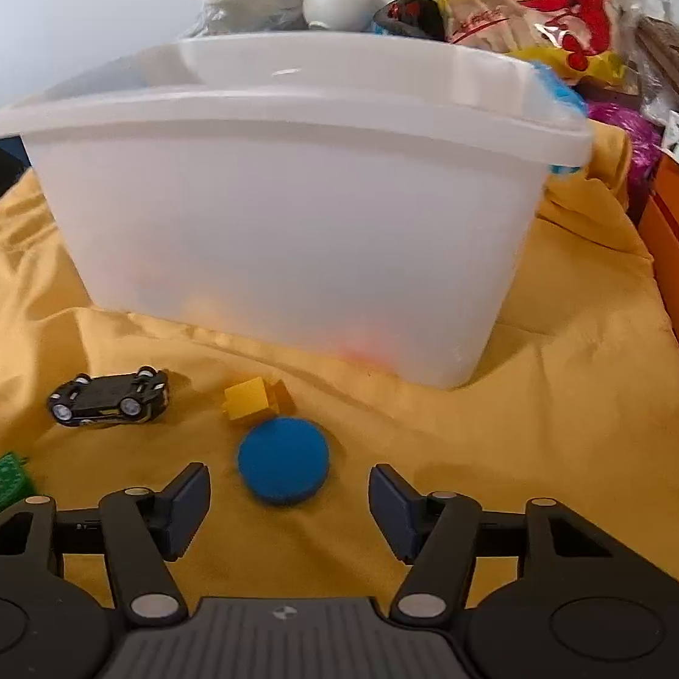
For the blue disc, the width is 4cm.
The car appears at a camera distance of 20cm.
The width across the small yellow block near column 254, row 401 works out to 2cm.
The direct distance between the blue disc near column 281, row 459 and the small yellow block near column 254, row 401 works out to 3cm.
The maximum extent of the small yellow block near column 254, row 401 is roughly 3cm.
